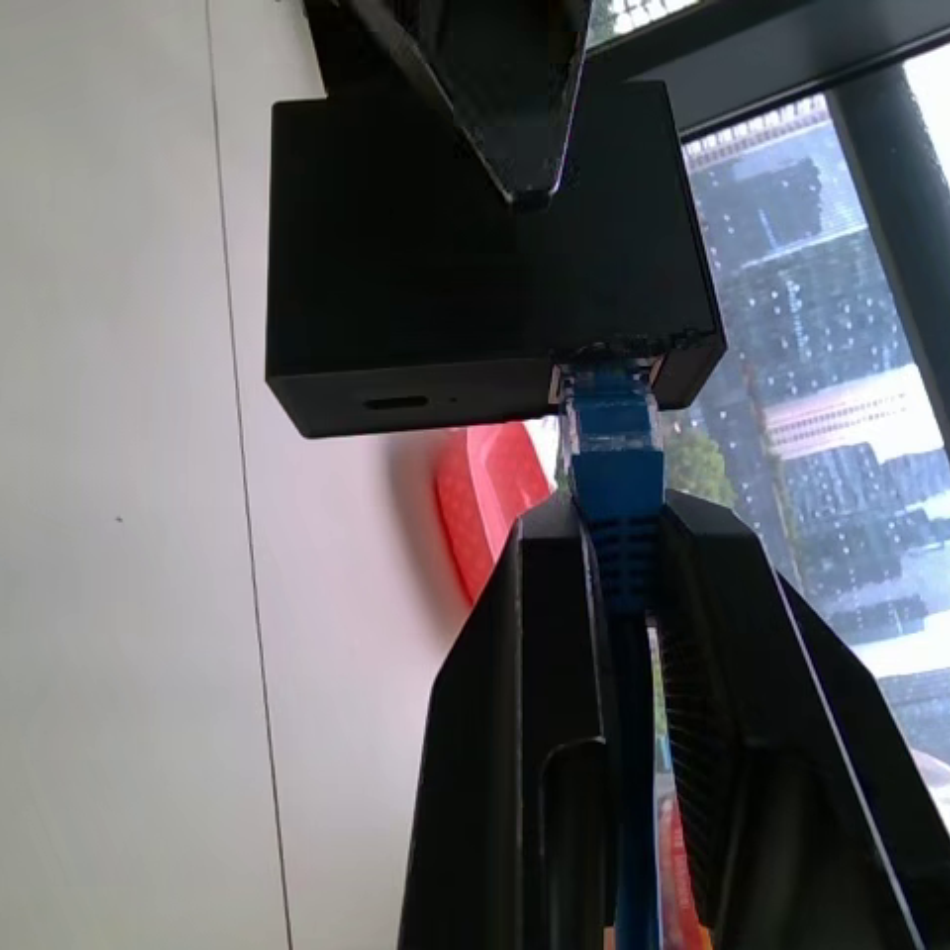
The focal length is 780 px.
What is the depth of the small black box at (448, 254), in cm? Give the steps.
Physical span ≈ 5.6 cm
Endpoints: (270, 270), (698, 234)
Span in pixels = √((698 - 270)² + (270 - 234)²) = 430 px
Distance from the camera = focal length · physical span / span in pixels = 780 · 5.6 / 430 = 10.2 cm
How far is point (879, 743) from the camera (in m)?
0.062
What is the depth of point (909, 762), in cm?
6.1
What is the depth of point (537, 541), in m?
0.081
